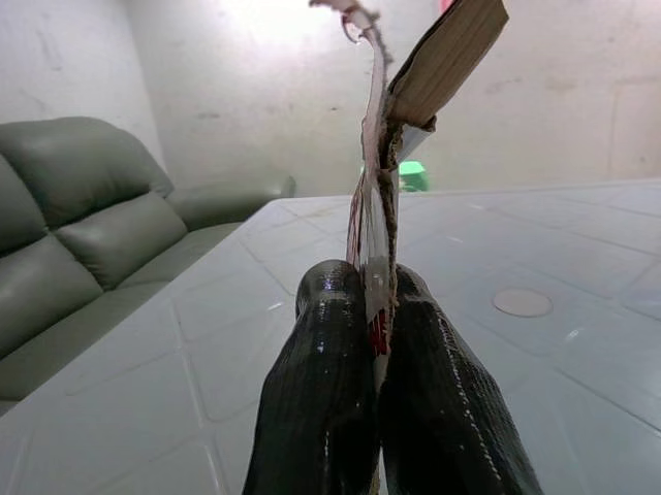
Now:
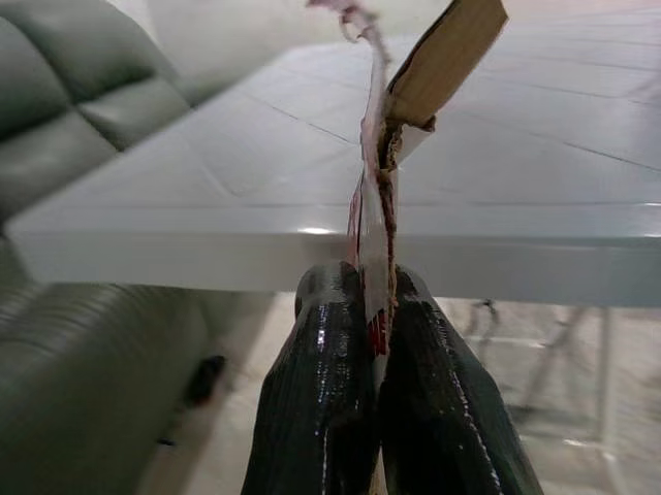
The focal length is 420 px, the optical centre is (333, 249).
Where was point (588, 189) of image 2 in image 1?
out of view
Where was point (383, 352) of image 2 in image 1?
on the gripper
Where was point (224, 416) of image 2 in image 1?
out of view
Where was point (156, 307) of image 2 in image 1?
out of view
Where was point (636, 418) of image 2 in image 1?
out of view
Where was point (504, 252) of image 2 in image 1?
out of view
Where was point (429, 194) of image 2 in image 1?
out of view
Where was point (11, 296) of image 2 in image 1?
out of view
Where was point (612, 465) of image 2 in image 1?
out of view
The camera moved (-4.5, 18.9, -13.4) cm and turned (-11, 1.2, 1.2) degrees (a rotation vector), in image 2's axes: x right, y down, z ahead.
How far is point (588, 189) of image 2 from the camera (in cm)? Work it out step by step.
In image 1: out of view, so can't triangulate
Depth ≈ 22.1 cm
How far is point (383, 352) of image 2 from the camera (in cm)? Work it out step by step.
In image 1: it moves with the camera, so can't triangulate
Depth ≈ 6.6 cm
